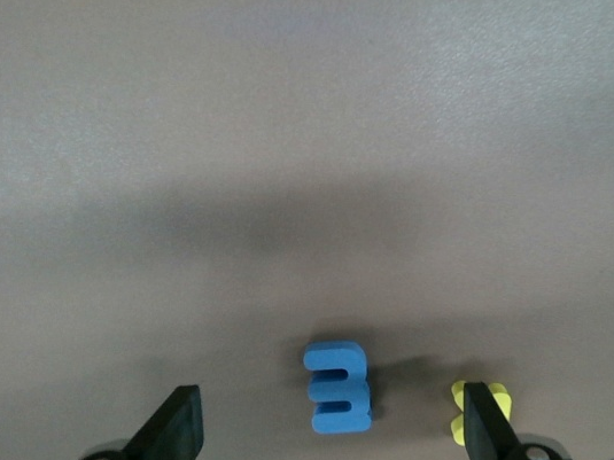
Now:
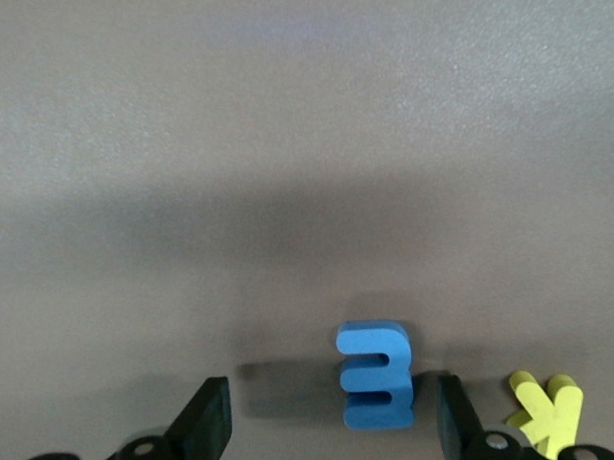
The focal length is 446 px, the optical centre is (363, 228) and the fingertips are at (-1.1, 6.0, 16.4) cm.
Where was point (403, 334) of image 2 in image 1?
[360, 352]
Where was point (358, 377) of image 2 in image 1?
[322, 390]
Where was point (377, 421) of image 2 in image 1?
[339, 425]
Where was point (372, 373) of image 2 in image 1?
[334, 386]
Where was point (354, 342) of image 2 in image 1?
[318, 360]
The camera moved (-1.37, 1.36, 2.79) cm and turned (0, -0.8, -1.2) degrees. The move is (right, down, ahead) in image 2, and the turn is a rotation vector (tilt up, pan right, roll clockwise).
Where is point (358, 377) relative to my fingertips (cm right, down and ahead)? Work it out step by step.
Match in image 1: (322, 390)
Lens distortion: small
Corrected for the turn = (322, 390) rotated by (0, 0.8, 1.2) degrees = (325, 389)
Shift in x = 325 - 358 = -33 px
Pixels from centre = 325 - 363 = -38 px
Depth = (focal length × move right - pixels from centre × move ahead) / shift = (446 × (-1.37) - (-38) × 2.79) / (-33) = (-611.02 - (-106.02)) / (-33) = -505 / (-33) = 15.3 cm
Right of the camera = (x - centre x) × depth / focal length = (358 - 363) × 15.3 / 446 = -0.2 cm
Down from the camera = (y - centre y) × depth / focal length = (377 - 228) × 15.3 / 446 = 5.1 cm
Offset = (right, down, depth) - fingertips = (-0.2, 5.1, 15.3) - (-1.1, 6.0, 16.4) = (0.9, -0.9, -1.1) cm
Between the fingers? yes
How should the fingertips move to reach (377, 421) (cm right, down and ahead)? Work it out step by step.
Match in image 1: (339, 425)
Lens distortion: small
Corrected for the turn = (339, 425) rotated by (0, 0.8, 1.2) degrees = (341, 424)
Shift in x = 341 - 377 = -36 px
Pixels from centre = 341 - 363 = -22 px
Depth = (focal length × move right - pixels from centre × move ahead) / shift = (446 × (-1.37) - (-22) × 2.79) / (-36) = (-611.02 - (-61.38)) / (-36) = -549.64 / (-36) = 15.3 cm
Right of the camera = (x - centre x) × depth / focal length = (377 - 363) × 15.3 / 446 = 0.5 cm
Down from the camera = (y - centre y) × depth / focal length = (421 - 228) × 15.3 / 446 = 6.6 cm
Offset = (right, down, depth) - fingertips = (0.5, 6.6, 15.3) - (-1.1, 6.0, 16.4) = (1.6, 0.6, -1.1) cm
Between the fingers? yes
